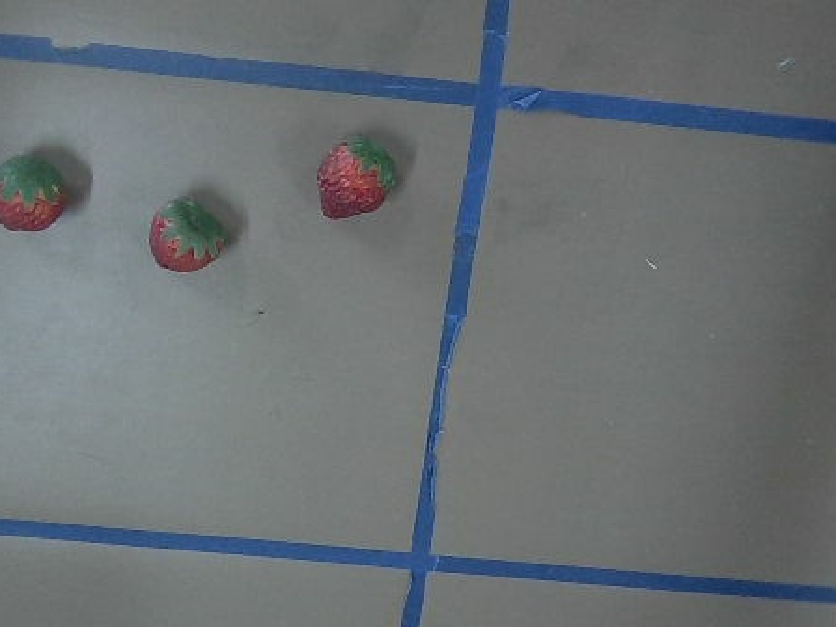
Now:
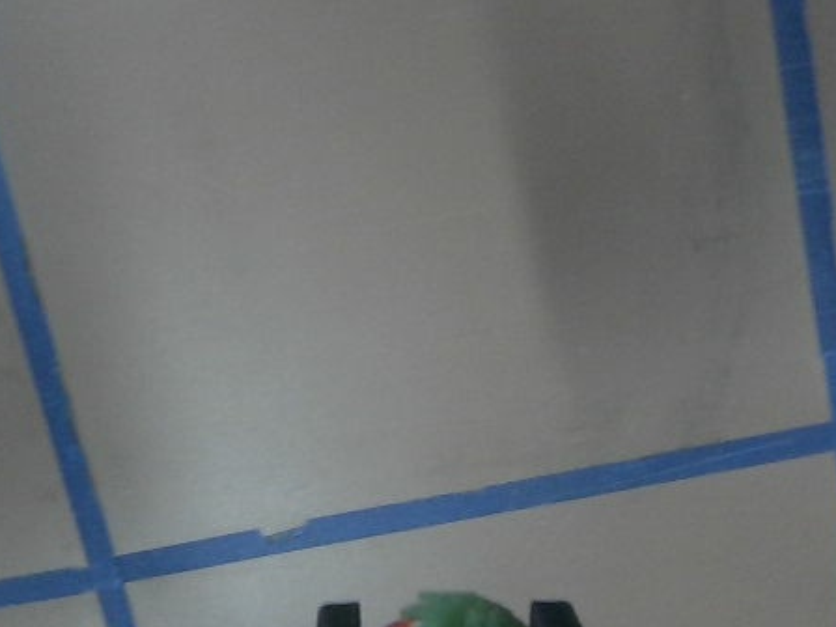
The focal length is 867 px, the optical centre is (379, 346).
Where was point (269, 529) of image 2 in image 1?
[59, 41]
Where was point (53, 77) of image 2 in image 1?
out of view
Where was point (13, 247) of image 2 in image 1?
out of view
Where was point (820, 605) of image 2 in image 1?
[436, 219]
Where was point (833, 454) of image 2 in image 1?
[472, 109]
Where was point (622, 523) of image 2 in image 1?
[316, 116]
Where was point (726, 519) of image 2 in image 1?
[389, 135]
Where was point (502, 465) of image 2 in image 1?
[242, 44]
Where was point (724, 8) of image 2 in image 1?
out of view
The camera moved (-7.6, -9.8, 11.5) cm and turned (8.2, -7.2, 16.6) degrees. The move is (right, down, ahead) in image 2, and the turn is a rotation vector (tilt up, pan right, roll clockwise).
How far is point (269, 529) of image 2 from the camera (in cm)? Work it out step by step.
In image 1: (59, 41)
Lens distortion: small
With the camera's turn undone = (59, 41) rotated by (-8.2, 7.2, -16.6) degrees = (134, 263)
Parallax in y = 263 - 529 = -266 px
Pixels from centre = 263 - 346 = -83 px
Depth = (focal length * move down - pixels from centre * move ahead) / parallax = (867 * (-9.8) - (-83) * 11.5) / (-266) = (-8496.6 - (-954.5)) / (-266) = -7542.1 / (-266) = 28.4 cm
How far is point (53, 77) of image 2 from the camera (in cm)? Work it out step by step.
In image 1: out of view, so can't triangulate
Estimated depth: about 25.7 cm
